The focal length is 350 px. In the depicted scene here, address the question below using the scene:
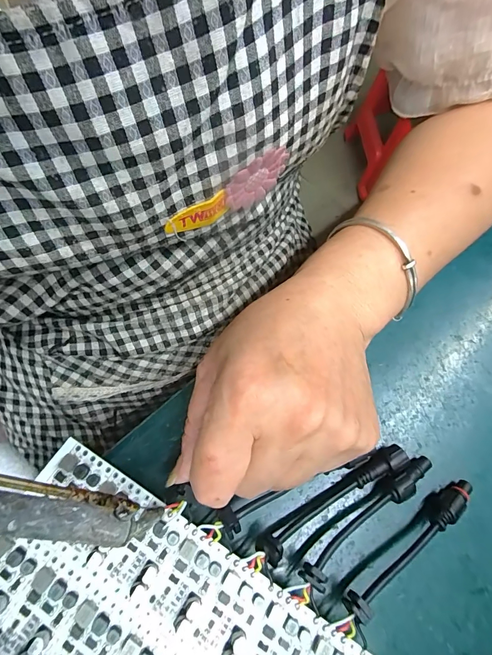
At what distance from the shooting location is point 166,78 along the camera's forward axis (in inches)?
4.90

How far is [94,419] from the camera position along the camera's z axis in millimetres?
273

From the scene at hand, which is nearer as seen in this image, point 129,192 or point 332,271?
point 129,192

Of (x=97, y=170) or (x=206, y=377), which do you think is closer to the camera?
(x=97, y=170)

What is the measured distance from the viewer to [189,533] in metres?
0.16

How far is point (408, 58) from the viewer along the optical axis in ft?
0.63

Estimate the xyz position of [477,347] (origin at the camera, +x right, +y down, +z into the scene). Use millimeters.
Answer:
(159, 14, 237)

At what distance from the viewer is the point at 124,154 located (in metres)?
0.13

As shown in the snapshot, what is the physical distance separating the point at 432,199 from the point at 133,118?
0.16 m

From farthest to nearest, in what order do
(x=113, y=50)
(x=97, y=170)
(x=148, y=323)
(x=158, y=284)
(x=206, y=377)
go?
(x=148, y=323), (x=158, y=284), (x=206, y=377), (x=97, y=170), (x=113, y=50)

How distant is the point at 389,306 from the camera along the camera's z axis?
0.18 m

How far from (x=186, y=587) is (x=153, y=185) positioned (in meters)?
0.18

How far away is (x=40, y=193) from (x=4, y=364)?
0.18 meters

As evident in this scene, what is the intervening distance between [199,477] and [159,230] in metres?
0.12

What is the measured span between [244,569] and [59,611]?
80 millimetres

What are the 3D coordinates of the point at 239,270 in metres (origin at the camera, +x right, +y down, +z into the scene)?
(-0.005, -0.045, 0.272)

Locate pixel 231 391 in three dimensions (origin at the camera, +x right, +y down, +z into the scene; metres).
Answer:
(-0.005, 0.024, 0.129)

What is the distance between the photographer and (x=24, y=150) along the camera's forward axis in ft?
0.41

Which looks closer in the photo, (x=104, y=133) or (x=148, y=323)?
(x=104, y=133)

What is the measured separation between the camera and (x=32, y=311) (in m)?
0.20

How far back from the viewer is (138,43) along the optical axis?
11.7 centimetres

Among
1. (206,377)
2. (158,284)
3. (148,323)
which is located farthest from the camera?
(148,323)

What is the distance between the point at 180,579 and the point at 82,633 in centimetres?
4.3
